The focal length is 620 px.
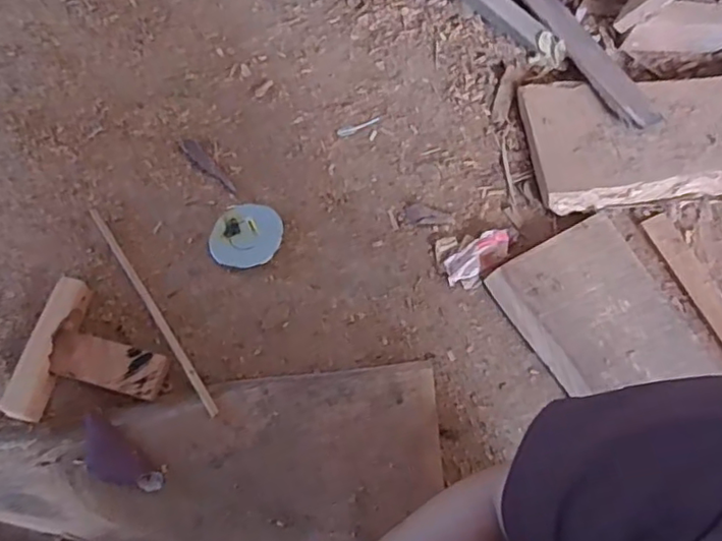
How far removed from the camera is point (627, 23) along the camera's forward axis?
95.7 centimetres

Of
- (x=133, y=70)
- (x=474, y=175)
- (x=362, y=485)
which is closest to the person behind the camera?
(x=362, y=485)

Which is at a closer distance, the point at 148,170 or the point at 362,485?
the point at 362,485

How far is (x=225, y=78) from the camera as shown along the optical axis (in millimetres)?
1062

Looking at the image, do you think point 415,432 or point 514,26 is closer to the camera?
point 415,432

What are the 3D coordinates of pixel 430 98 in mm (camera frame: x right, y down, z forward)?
(116, -288, 1035)

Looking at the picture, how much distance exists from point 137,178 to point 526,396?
0.676 metres

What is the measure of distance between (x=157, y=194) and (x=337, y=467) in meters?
0.510

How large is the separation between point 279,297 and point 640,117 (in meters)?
0.619

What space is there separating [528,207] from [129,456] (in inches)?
25.89

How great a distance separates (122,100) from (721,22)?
3.288 feet

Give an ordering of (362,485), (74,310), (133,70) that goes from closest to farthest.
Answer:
(362,485), (74,310), (133,70)

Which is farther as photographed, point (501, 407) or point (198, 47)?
point (198, 47)

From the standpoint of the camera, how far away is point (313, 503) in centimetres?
75.4

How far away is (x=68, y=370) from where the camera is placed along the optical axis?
823mm

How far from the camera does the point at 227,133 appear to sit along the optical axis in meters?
1.020

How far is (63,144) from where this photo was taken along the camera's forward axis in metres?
1.009

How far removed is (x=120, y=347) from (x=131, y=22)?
623 mm

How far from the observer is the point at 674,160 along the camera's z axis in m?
0.944

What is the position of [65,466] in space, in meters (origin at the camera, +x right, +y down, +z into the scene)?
(-0.369, 0.245, 0.775)

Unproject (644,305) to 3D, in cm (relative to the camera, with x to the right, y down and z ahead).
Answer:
(38.8, 4.8, 85.0)

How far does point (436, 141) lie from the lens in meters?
1.003

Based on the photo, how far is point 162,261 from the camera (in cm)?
92.3
